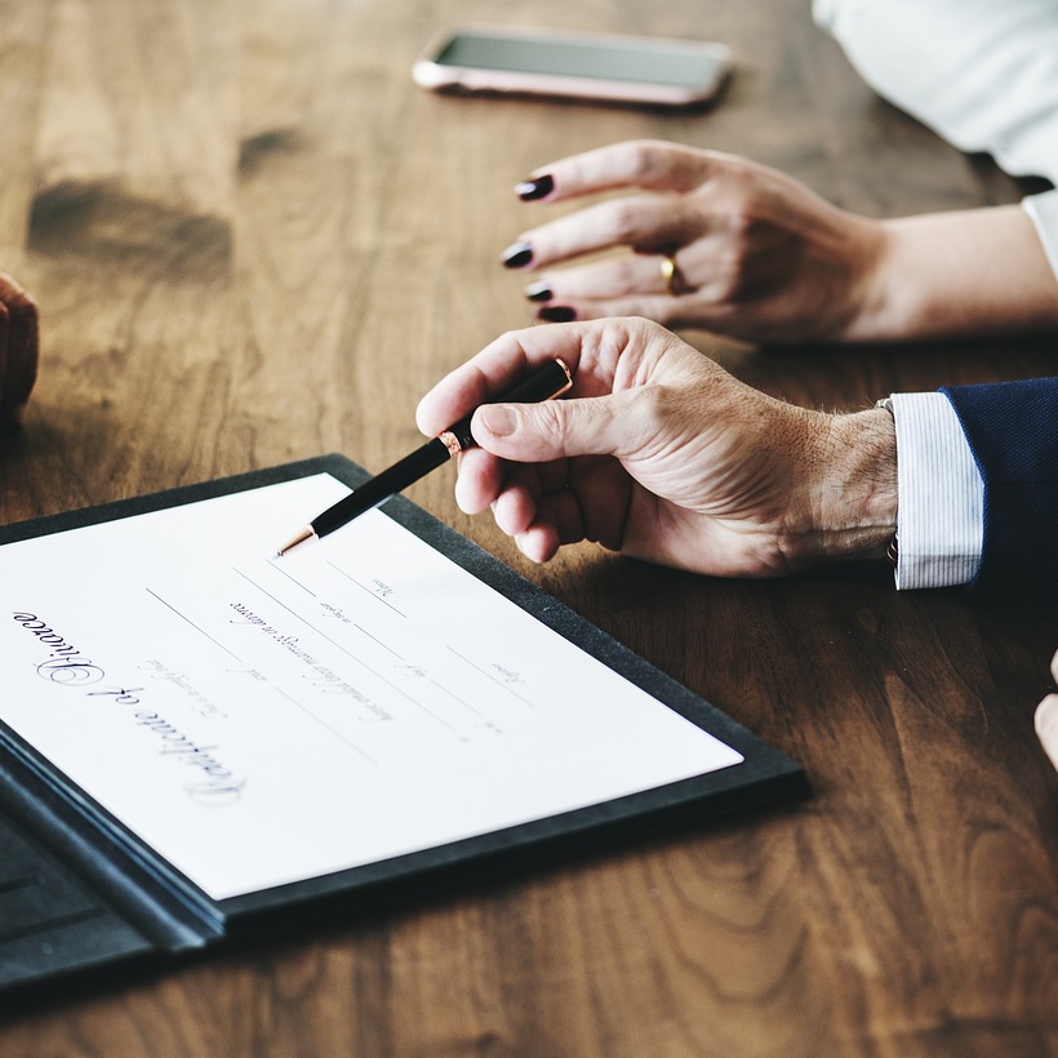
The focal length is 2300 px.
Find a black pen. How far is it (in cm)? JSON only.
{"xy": [429, 454], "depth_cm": 83.1}
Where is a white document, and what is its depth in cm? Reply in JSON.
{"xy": [284, 687], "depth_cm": 74.5}
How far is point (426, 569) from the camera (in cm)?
81.1
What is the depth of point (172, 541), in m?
0.819
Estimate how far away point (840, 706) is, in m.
0.762
